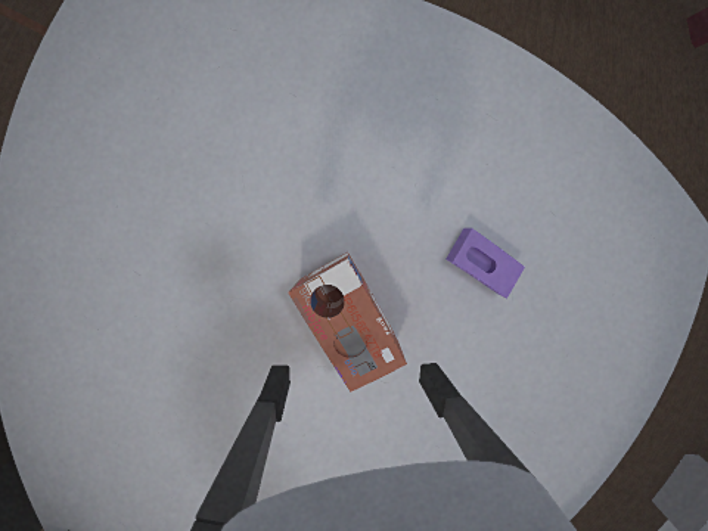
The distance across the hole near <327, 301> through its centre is 25 millimeters.
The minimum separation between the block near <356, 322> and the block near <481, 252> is 74 millimeters.
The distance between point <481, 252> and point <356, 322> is 132 millimeters.
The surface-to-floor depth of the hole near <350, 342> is 3 millimeters.
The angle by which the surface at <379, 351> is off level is 0 degrees.
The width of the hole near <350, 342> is 25 millimeters.
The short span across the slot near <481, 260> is 13 millimeters.
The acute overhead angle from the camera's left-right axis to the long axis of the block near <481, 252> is 31 degrees.
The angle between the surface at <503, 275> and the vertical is 89 degrees.
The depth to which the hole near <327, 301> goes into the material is 45 millimeters.
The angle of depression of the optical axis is 82 degrees.
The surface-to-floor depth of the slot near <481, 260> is 10 millimeters.
